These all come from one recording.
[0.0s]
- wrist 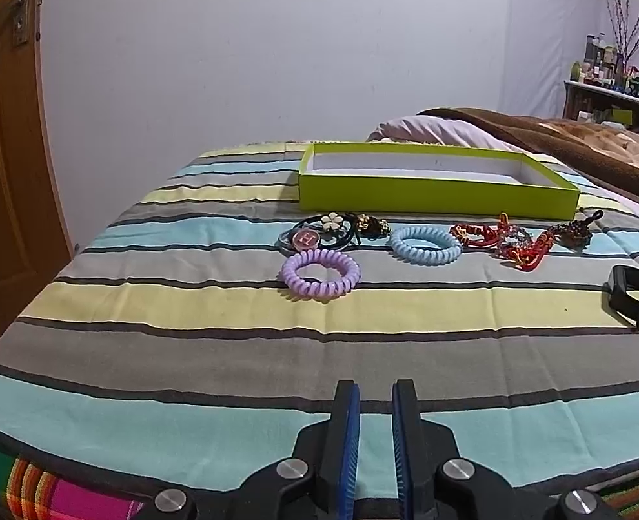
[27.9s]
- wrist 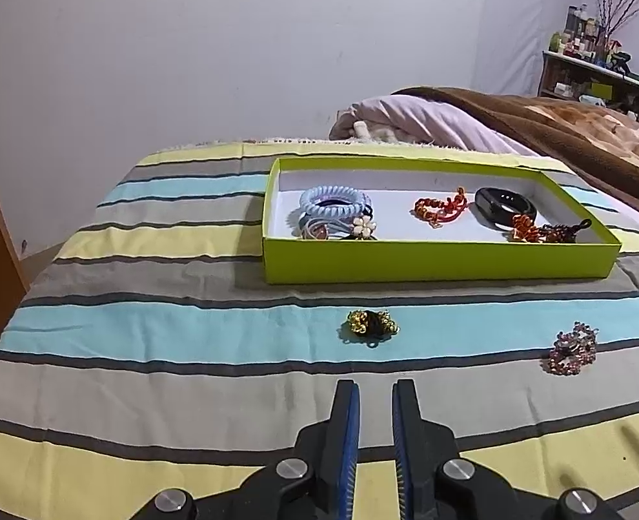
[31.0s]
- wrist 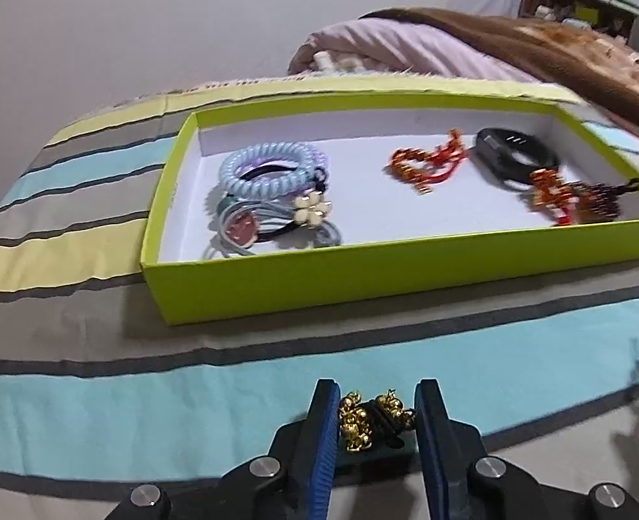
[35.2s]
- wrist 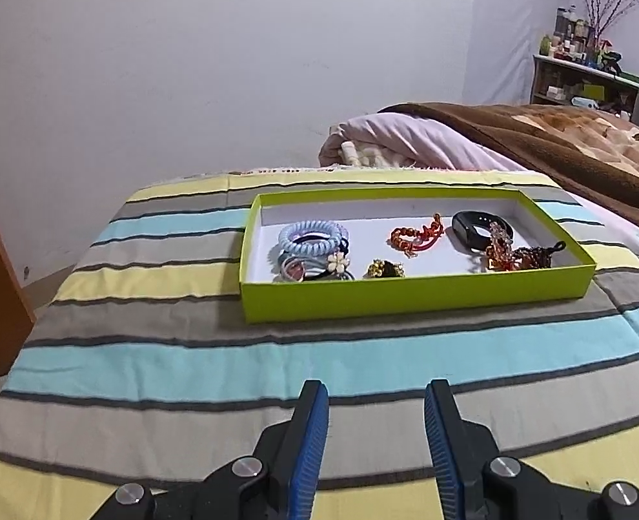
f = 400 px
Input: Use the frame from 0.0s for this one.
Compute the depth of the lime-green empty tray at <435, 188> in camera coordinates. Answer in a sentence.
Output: The distance between the camera and the lime-green empty tray at <435, 188> comes out to 342 millimeters.
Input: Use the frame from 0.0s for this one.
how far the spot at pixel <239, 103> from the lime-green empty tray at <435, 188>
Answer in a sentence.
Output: In the real scene, the spot at pixel <239, 103> and the lime-green empty tray at <435, 188> are separated by 1187 millimeters, point to point.
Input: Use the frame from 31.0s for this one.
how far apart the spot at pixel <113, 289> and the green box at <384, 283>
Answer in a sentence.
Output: As the crow flies, the spot at pixel <113, 289> to the green box at <384, 283> is 130 millimeters.
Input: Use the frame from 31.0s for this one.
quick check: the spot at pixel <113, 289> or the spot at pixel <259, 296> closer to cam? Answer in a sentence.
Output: Checking the spot at pixel <113, 289> against the spot at pixel <259, 296>, the one with less depth is the spot at pixel <259, 296>.
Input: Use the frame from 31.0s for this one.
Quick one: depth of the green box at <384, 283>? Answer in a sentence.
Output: The camera is separated from the green box at <384, 283> by 157 millimeters.
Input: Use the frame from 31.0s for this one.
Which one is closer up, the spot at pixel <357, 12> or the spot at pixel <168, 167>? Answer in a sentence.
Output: From the camera's viewpoint, the closer of the spot at pixel <357, 12> and the spot at pixel <168, 167> is the spot at pixel <168, 167>.
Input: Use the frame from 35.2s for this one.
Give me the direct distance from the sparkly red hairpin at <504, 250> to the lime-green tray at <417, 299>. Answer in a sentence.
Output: Taking depth into account, the sparkly red hairpin at <504, 250> and the lime-green tray at <417, 299> are 103 millimeters apart.
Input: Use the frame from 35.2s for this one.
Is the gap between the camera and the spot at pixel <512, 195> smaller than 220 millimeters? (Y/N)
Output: N
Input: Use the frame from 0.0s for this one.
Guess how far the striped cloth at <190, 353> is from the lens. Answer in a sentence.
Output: The image puts the striped cloth at <190, 353> at a depth of 197 millimeters.
